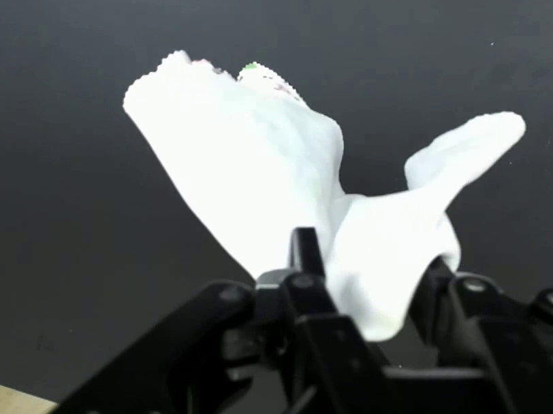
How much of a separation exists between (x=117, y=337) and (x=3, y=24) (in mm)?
298

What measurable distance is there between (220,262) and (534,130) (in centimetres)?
26.6

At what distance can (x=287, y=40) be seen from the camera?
0.394m

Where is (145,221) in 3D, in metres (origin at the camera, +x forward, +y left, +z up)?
(0.437, 0.115, -0.013)

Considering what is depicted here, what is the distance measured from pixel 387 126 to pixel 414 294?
10.15 inches

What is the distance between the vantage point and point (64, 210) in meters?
0.450

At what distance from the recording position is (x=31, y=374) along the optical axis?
1.564 feet

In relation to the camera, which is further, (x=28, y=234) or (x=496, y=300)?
(x=28, y=234)

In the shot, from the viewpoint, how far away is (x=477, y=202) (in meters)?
0.385

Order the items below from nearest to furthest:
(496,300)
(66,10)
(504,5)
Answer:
(496,300), (504,5), (66,10)

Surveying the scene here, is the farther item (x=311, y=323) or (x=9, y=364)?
(x=9, y=364)

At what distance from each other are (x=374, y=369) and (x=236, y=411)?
0.393 m

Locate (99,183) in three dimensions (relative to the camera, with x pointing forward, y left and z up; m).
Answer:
(0.440, 0.156, 0.021)

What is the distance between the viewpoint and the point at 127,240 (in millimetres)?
442

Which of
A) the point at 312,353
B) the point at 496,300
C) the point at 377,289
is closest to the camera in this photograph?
the point at 312,353

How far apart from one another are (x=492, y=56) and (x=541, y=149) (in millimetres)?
78

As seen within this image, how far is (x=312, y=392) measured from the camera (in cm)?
9.0

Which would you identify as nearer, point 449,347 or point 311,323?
point 311,323

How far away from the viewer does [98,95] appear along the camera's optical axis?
42.9 cm

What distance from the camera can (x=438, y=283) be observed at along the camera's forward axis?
0.445 ft

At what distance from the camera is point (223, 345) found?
111 mm

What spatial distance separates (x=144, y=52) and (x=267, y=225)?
0.974 ft

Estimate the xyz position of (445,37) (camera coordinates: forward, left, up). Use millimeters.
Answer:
(373, -125, 126)
